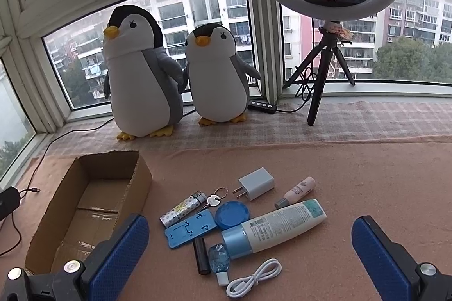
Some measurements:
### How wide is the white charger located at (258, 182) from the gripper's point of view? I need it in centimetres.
approx. 3.9 centimetres

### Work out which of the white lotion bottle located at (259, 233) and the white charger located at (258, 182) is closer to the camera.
the white lotion bottle

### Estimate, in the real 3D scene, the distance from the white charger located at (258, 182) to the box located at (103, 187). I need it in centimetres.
approx. 30.2 centimetres

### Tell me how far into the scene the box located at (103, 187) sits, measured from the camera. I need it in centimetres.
approx. 40.7 centimetres

